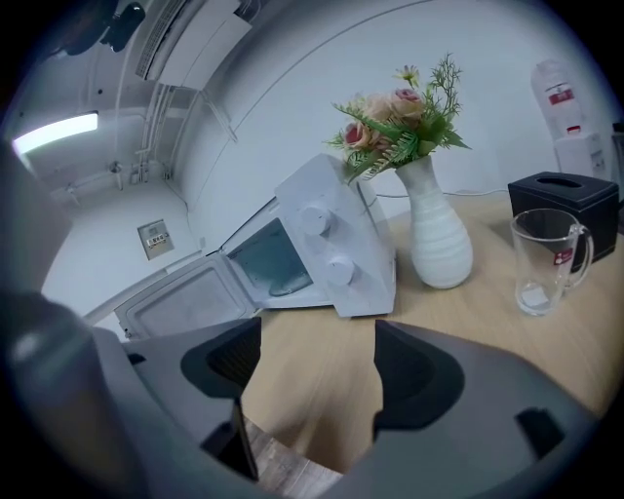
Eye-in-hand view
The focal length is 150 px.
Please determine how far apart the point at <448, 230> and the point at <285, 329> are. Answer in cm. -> Roughly 37 cm.
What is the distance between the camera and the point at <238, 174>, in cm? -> The point at <238, 174> sits about 133 cm away.
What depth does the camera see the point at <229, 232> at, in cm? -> I'd estimate 174 cm.
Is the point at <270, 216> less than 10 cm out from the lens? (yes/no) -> No.
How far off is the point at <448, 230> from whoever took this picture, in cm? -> 16 cm from the camera.
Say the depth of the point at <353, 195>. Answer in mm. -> 180 mm or so.
